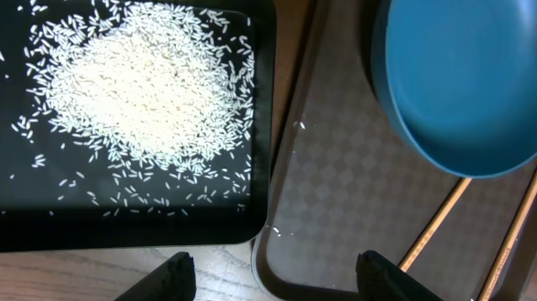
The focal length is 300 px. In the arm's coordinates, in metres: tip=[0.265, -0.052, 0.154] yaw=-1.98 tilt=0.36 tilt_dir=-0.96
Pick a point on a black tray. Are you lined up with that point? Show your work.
Black tray: at (115, 225)
Spot straight below the gripper: (235, 174)
Offset right in the picture ≈ -0.095 m
Offset up in the picture ≈ -0.039 m
Picture right, in the arm's axes = (cos(yaw), sin(yaw)) = (cos(-1.98), sin(-1.98)) = (-0.398, -0.917)
Picture up, in the arm's axes = (-sin(yaw), cos(yaw)) = (0.917, -0.398)
Move = offset right × picture right + offset up × picture up = -0.095 × (-0.398, -0.917) + (-0.039) × (0.917, -0.398) = (0.002, 0.103) m
New position = tip + move = (0.265, -0.052) + (0.002, 0.103) = (0.267, 0.051) m
Length of the move = √(0.002² + 0.103²) = 0.103 m
Lined up (within 0.02 m)? 0.103 ≥ 0.02, so no
